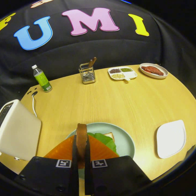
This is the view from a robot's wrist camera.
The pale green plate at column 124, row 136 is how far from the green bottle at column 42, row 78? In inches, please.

21.0 in

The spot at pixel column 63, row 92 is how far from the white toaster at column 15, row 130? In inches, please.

14.3 in

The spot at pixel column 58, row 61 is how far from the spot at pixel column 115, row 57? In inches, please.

17.2 in

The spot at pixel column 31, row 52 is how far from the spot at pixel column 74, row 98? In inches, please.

22.0 in

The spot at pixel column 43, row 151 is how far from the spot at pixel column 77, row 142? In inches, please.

9.2 in

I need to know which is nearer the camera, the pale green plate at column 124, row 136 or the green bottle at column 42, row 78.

The pale green plate

